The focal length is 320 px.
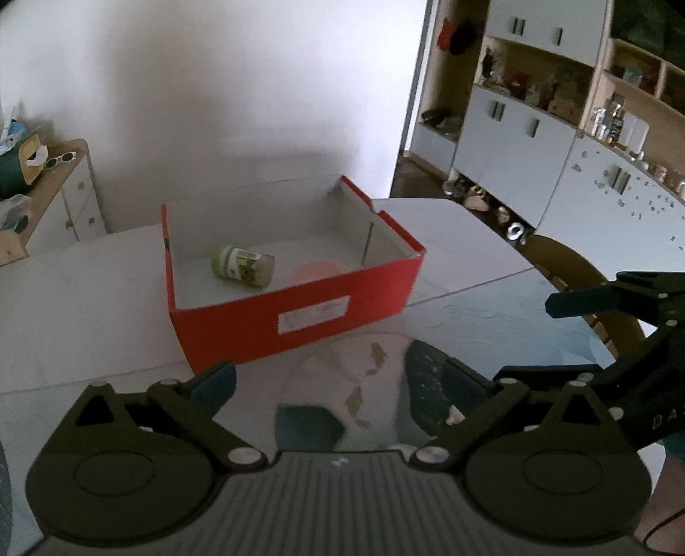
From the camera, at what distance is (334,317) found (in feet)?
1.15

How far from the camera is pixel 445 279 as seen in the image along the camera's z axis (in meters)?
0.48

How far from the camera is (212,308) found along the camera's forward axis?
252 millimetres

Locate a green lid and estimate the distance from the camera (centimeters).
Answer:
[216,261], 39.6 centimeters

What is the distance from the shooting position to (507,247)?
58.5 cm

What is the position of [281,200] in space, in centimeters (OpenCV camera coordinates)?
(-8.3, -12.2, 45.4)

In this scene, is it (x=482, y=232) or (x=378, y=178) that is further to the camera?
(x=378, y=178)

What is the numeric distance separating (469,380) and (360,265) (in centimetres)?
37.8

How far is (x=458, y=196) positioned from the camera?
241.5 cm

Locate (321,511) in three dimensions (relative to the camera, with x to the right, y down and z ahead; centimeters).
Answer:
(-0.3, 3.7, 4.3)

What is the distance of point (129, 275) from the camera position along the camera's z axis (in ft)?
1.34

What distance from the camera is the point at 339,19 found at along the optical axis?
836mm

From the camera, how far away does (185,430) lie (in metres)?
0.07

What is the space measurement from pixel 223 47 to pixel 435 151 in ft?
7.42

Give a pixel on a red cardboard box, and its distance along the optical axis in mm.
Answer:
[300, 317], 317 mm

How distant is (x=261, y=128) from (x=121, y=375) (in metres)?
1.00

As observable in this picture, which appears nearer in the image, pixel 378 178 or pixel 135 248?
pixel 135 248

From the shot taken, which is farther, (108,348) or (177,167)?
(177,167)

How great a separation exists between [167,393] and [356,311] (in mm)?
286
